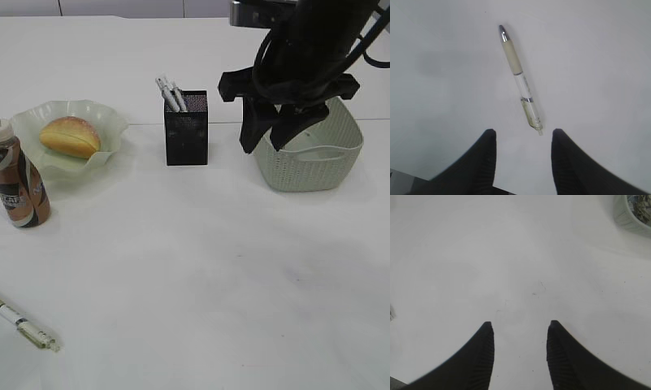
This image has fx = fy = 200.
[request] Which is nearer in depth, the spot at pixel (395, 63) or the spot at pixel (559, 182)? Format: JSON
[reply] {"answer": "spot at pixel (559, 182)"}
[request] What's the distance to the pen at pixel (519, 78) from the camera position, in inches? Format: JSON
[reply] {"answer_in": 9.2}
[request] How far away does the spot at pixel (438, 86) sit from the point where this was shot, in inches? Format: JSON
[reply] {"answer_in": 8.7}
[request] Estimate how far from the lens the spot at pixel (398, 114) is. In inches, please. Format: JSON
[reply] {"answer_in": 8.8}
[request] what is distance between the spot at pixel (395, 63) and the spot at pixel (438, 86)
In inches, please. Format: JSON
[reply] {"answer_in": 1.8}
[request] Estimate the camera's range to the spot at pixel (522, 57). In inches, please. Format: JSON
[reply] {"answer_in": 9.1}
